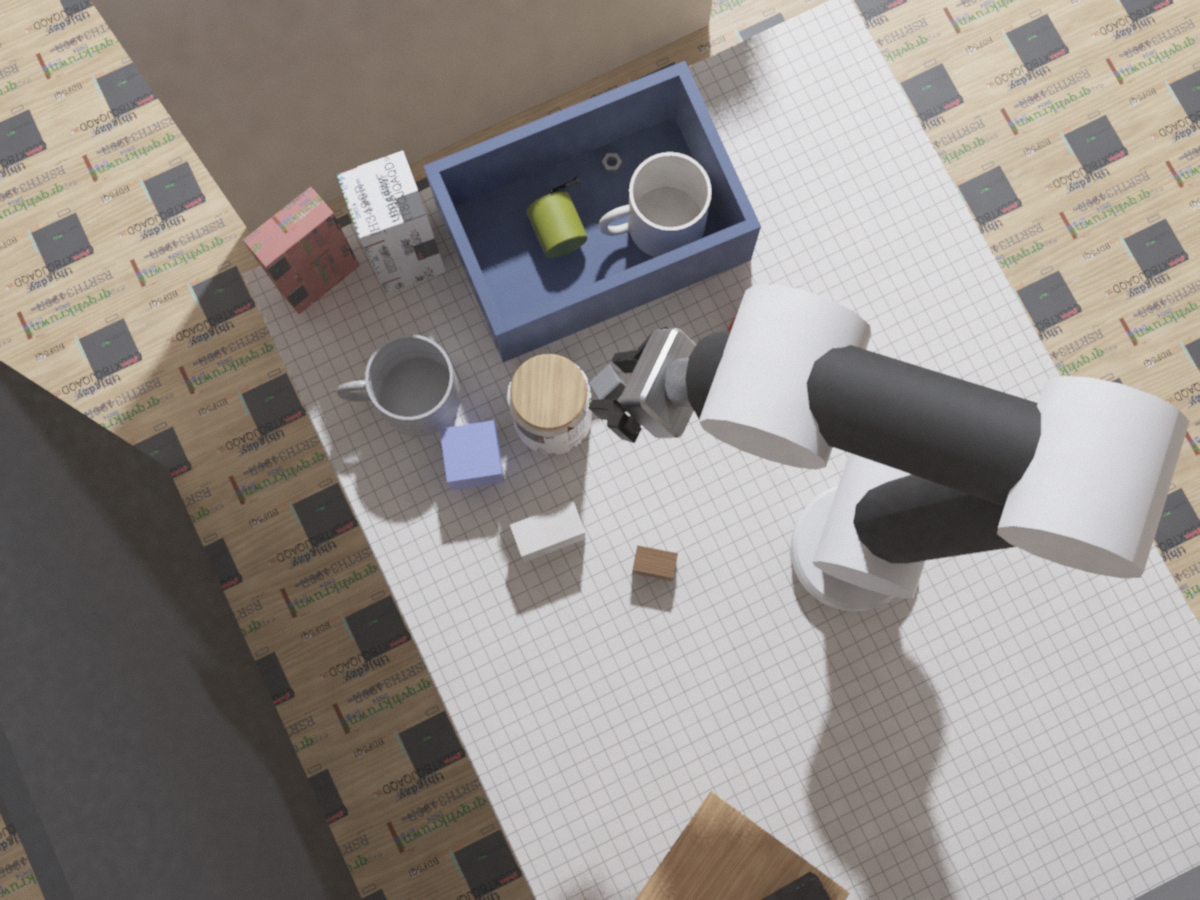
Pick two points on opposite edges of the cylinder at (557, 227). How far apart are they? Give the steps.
Real span ≈ 6.7 cm
Edge pixels: (544, 196), (569, 252)
Span in pixels = √((569 − 544)² + (252 − 196)²) = 61 px
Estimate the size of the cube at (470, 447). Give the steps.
Real span ≈ 6.6 cm
Edge pixels: (467, 425), (476, 486)
Span in pixels = √((476 − 467)² + (486 − 425)²) = 62 px
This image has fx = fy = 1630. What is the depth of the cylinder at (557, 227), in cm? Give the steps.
Depth = focal length × real span / span in pixels = 1630 × 6.7 / 61 = 179.0 cm
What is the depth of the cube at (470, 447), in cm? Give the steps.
Depth = focal length × real span / span in pixels = 1630 × 6.6 / 62 = 173.5 cm
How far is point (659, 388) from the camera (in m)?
1.329
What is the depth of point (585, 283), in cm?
181.6
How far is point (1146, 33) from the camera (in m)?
2.554
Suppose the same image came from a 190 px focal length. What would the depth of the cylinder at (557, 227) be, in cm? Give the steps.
Depth = focal length × real span / span in pixels = 190 × 6.7 / 61 = 20.9 cm
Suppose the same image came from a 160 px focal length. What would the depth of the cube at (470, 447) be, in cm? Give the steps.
Depth = focal length × real span / span in pixels = 160 × 6.6 / 62 = 17.0 cm
